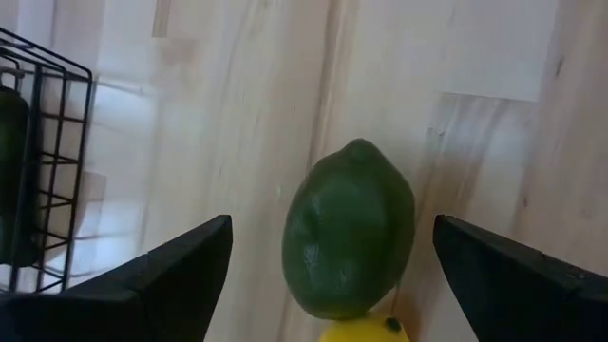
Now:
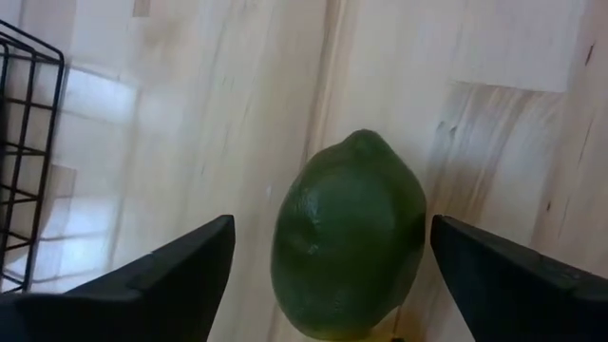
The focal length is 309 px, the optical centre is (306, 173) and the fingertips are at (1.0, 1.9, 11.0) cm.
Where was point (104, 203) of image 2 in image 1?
[131, 205]
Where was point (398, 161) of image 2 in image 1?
[390, 167]
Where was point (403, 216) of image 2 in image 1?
[394, 215]
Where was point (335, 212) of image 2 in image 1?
[335, 213]
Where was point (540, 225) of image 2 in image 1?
[518, 219]
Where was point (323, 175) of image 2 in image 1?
[324, 180]
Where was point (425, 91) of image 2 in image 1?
[415, 100]
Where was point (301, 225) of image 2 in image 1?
[307, 223]
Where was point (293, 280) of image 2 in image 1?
[300, 268]
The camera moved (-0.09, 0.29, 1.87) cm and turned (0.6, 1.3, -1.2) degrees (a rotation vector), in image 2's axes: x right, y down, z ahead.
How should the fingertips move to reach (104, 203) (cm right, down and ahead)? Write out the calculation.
In image 1: (131, 205)
Lens distortion: small
Without the rotation = (131, 205) rotated by (-0.6, -1.3, 1.2) degrees = (121, 205)
Disparity in x = 121 - 104 = 17 px
Pixels from centre = 121 - 306 = -185 px
Depth = (focal length * move right - pixels from centre * move ahead) / disparity = (309 * (-0.09) - (-185) * 1.87) / 17 = (-27.81 - (-345.95)) / 17 = 318.14 / 17 = 18.7 cm
Right of the camera ≈ -12.4 cm
Down from the camera ≈ 1.8 cm
From the fingertips = (right, down, depth) - fingertips = (-12.4, 1.8, 18.7) - (1.0, 1.9, 11.0) = (-13.4, -0.1, 7.7) cm
Between the fingers? no
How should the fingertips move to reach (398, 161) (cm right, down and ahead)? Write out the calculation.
In image 1: (390, 167)
Lens distortion: small
Without the rotation = (390, 167) rotated by (-0.6, -1.3, 1.2) degrees = (383, 172)
Disparity in x = 383 - 398 = -15 px
Pixels from centre = 383 - 306 = 77 px
Depth = (focal length * move right - pixels from centre * move ahead) / disparity = (309 * (-0.09) - 77 * 1.87) / (-15) = (-27.81 - 143.99) / (-15) = -171.8 / (-15) = 11.5 cm
Right of the camera = (x - centre x) * depth / focal length = (398 - 306) * 11.5 / 309 = 3.4 cm
Down from the camera = (y - centre y) * depth / focal length = (161 - 173) * 11.5 / 309 = -0.4 cm
From the fingertips = (right, down, depth) - fingertips = (3.4, -0.4, 11.5) - (1.0, 1.9, 11.0) = (2.4, -2.3, 0.5) cm
Between the fingers? no
